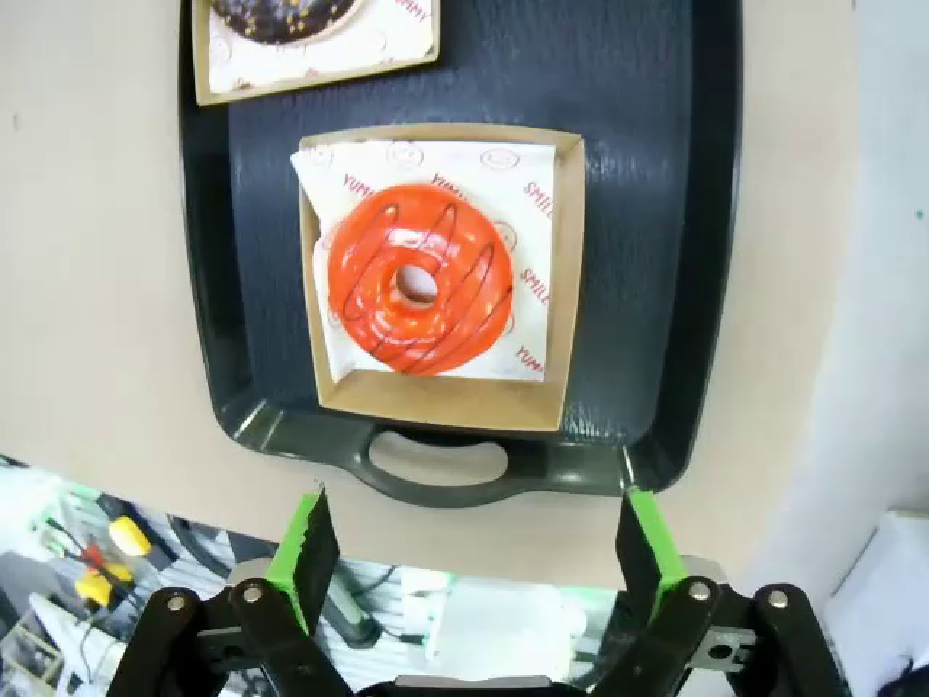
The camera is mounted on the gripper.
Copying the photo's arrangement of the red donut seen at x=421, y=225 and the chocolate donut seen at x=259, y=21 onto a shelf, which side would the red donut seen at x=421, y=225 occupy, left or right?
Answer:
right
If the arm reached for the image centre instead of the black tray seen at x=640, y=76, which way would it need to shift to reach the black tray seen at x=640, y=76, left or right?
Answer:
right
